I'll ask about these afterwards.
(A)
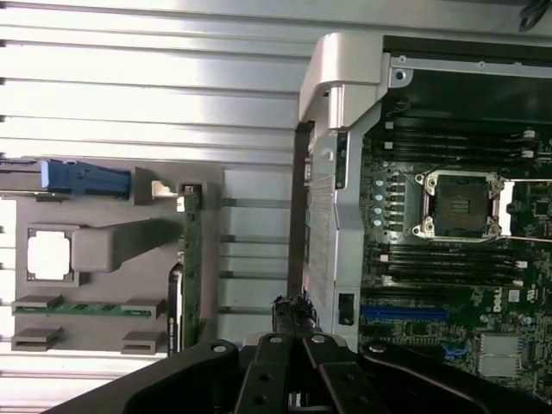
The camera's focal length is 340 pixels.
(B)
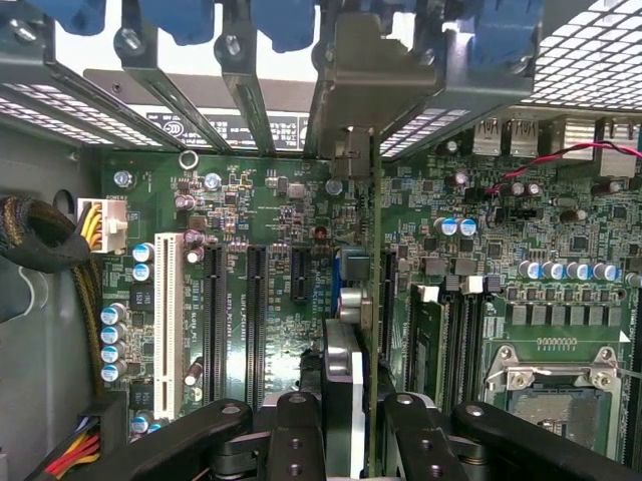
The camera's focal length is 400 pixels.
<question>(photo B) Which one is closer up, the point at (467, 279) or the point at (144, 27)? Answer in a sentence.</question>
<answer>The point at (144, 27) is nearer the lens.</answer>
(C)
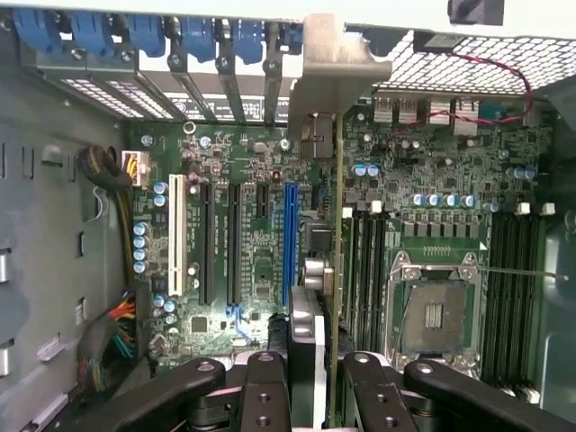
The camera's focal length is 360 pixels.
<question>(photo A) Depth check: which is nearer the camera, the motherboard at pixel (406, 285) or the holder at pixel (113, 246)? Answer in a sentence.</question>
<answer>The holder is closest.</answer>
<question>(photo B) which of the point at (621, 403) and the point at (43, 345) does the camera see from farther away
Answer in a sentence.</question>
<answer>I'd go with the point at (621, 403).</answer>
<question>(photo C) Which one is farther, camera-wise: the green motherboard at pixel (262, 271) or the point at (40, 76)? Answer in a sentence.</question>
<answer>My answer is the green motherboard at pixel (262, 271).</answer>
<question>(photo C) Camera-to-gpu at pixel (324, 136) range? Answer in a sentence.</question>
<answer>The camera is 126 millimetres from the gpu at pixel (324, 136).</answer>
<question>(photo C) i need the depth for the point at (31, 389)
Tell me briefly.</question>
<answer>Looks like 160 millimetres.</answer>
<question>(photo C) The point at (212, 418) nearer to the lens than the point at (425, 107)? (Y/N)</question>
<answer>Y</answer>
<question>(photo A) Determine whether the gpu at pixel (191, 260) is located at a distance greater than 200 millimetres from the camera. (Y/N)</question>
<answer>Y</answer>
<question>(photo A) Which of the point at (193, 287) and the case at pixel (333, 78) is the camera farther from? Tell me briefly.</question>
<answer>The point at (193, 287).</answer>
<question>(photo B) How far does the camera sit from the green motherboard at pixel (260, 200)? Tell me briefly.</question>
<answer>Depth: 191 millimetres.</answer>
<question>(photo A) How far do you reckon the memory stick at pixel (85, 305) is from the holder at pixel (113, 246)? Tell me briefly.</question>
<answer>172 millimetres or so.</answer>
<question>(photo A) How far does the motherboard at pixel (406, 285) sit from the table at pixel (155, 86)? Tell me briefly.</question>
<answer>Roughly 346 millimetres in a straight line.</answer>
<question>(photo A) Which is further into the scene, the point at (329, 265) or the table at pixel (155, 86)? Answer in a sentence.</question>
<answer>That would be the table at pixel (155, 86).</answer>
